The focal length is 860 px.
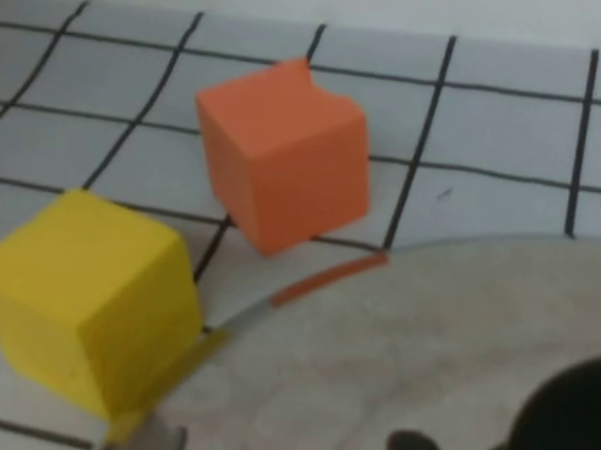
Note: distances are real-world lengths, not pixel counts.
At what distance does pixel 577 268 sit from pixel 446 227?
42mm

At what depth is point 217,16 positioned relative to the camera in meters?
0.340

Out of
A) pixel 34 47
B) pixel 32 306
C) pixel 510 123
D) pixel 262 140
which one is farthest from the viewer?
pixel 34 47

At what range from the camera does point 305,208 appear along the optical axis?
23.2 centimetres

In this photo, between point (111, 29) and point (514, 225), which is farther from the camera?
point (111, 29)

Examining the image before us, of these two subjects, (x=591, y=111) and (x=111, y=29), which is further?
(x=111, y=29)

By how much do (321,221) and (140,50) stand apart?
0.123m

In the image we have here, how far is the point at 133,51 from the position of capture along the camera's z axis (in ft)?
1.055

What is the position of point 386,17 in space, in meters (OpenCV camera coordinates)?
(0.032, -0.076, 0.320)

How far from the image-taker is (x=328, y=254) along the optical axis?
0.235 m

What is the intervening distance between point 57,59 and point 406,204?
14.8cm

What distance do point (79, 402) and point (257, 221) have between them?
65 millimetres

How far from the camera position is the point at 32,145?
281 millimetres

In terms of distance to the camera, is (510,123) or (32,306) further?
(510,123)

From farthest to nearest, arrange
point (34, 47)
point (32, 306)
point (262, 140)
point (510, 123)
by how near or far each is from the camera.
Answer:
point (34, 47) → point (510, 123) → point (262, 140) → point (32, 306)

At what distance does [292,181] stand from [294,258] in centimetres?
2.3

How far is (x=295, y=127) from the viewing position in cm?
22.3

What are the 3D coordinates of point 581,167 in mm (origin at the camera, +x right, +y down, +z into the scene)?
(84, -17, 258)

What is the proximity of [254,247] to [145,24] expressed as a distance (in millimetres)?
135

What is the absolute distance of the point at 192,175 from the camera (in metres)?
0.267

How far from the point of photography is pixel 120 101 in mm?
298

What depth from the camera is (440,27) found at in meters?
0.316

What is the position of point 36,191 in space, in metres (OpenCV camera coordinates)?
(-0.080, -0.010, 0.264)
